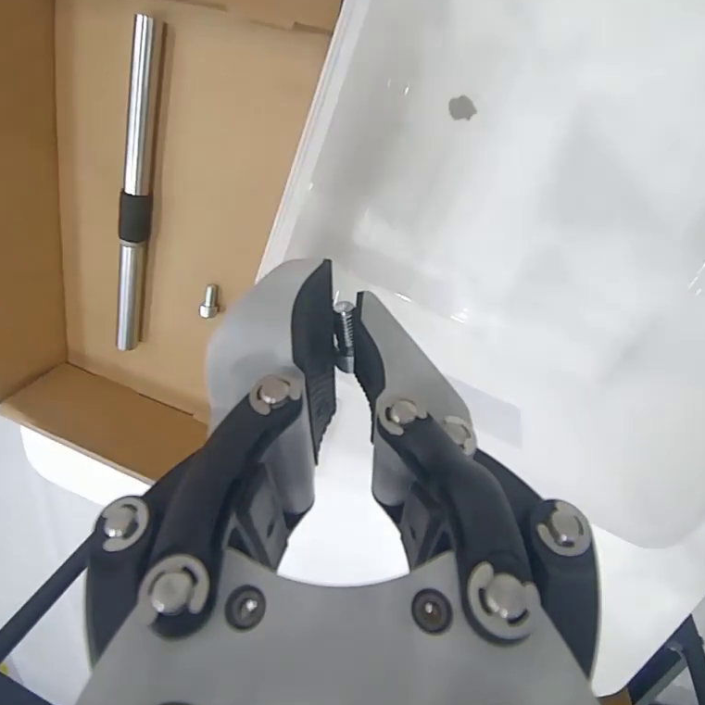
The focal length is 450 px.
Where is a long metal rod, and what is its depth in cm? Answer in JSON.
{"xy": [135, 180], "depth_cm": 27.6}
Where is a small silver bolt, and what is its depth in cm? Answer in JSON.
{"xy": [346, 341], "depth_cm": 12.7}
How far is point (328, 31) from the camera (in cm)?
22.4
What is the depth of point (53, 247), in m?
0.33
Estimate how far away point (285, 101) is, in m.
0.24
